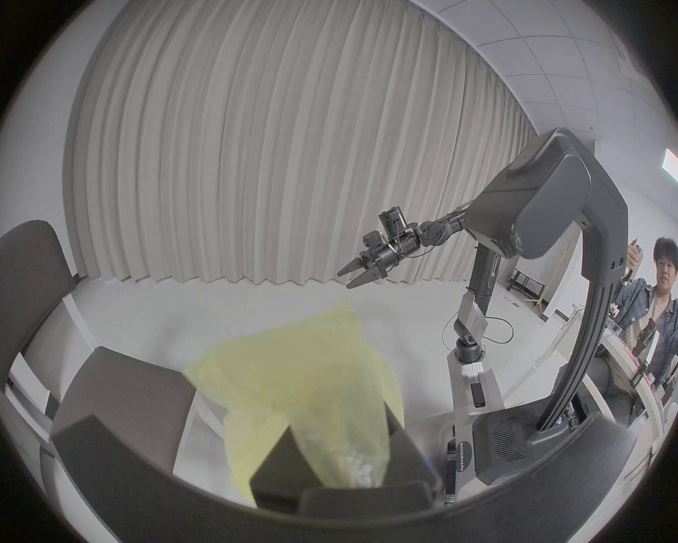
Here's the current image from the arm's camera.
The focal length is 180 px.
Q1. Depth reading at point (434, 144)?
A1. 3.9 ft

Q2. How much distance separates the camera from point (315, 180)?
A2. 3.8 ft

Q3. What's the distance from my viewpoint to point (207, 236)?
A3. 3.7 ft

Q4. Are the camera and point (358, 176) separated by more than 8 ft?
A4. no

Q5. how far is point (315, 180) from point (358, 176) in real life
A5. 1.1 ft

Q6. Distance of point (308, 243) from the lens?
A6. 4.6 ft

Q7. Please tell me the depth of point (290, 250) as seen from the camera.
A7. 4.7 ft

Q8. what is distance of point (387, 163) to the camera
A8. 4.1 ft

